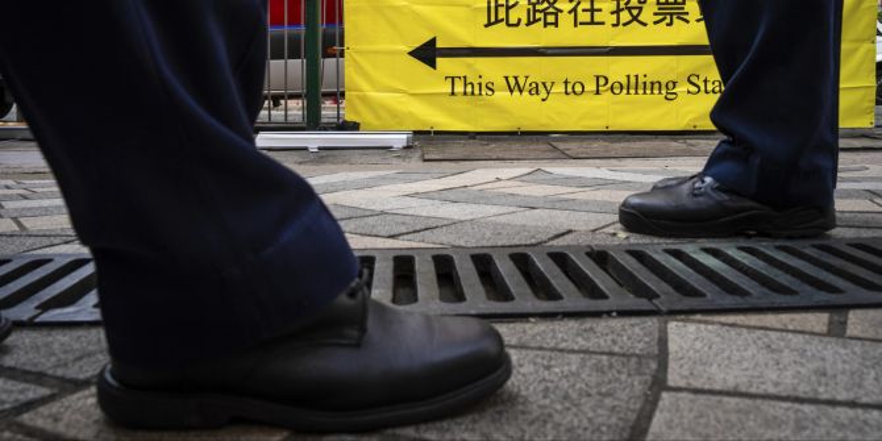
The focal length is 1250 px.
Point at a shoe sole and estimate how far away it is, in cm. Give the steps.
Pixel: (275, 414)
Edge pixels: (102, 410), (508, 378)
Size in the image = sqrt((508 - 102)^2 + (410 - 378)^2) = 407 px
Actual size ≈ 29.0 cm
Depth = focal length * actual size / size in the image = 1250 * 29.0 / 407 = 89.1 cm
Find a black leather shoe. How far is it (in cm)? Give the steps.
Pixel: (323, 373)
Edge pixels: (102, 404), (504, 353)
Size in the image = sqrt((504 - 102)^2 + (404 - 353)^2) = 405 px
Actual size ≈ 29.0 cm
Depth = focal length * actual size / size in the image = 1250 * 29.0 / 405 = 89.5 cm
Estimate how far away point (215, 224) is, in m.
0.852
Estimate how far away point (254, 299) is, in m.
0.865
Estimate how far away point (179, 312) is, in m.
0.862
